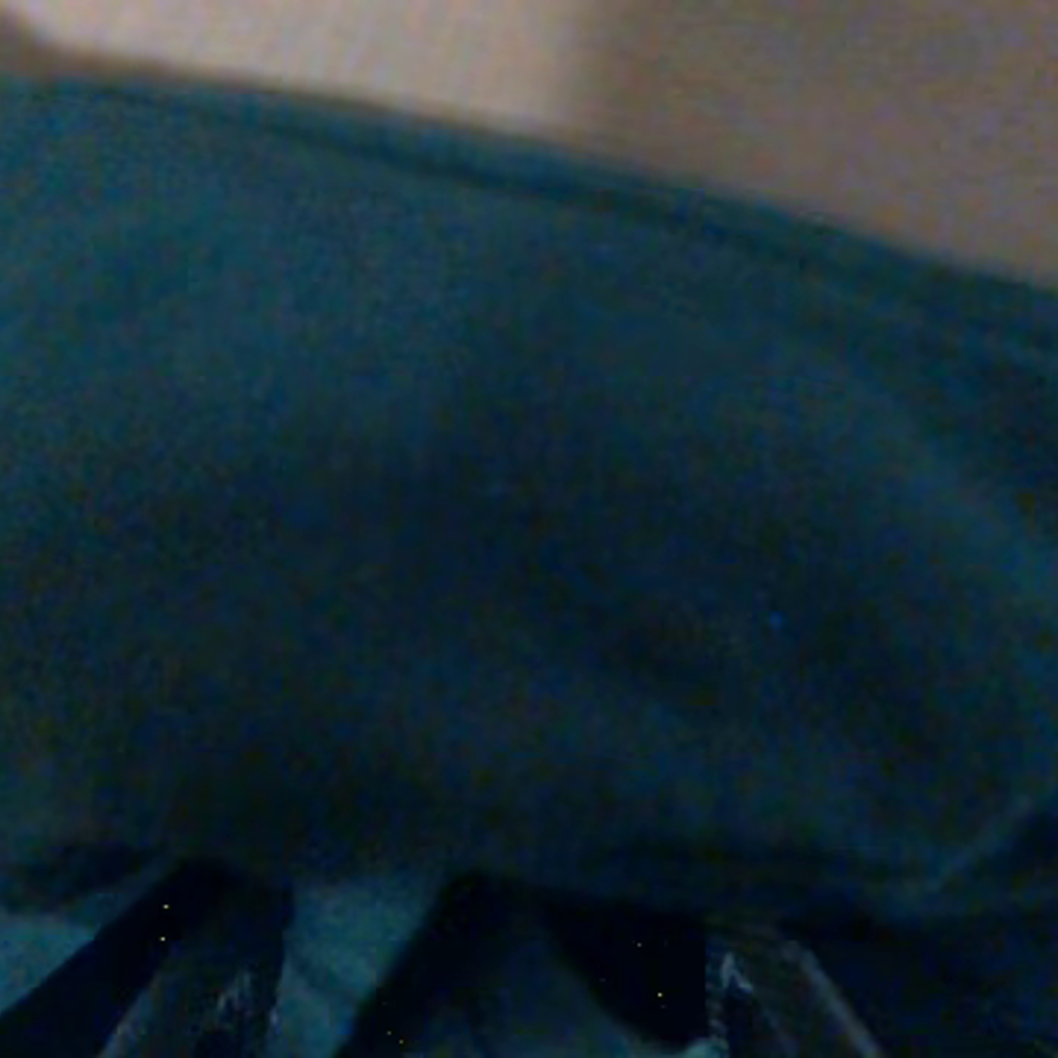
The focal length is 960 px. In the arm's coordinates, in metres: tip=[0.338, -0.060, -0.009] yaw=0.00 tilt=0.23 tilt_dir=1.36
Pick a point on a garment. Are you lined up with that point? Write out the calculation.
Garment: pixel (198, 665)
Going straight down, the gripper lands at: (468, 863)
Gap right in the image ≈ -0.026 m
Gap up in the image ≈ 0.021 m
Image right, in the arm's axes = (cos(yaw), sin(yaw)) = (cos(0.00), sin(0.00)) = (1.000, 0.000)
Image up, in the arm's axes = (-sin(yaw), cos(yaw)) = (0.000, 1.000)
Move = gap right × image right + gap up × image up = -0.026 × (1.000, 0.000) + 0.021 × (0.000, 1.000) = (-0.026, 0.021) m
New position = tip + move = (0.338, -0.060) + (-0.026, 0.021) = (0.312, -0.039) m
Length of the move = √((-0.026)² + 0.021²) = 0.033 m
Lined up (within 0.02 m)? 0.033 ≥ 0.02, so no
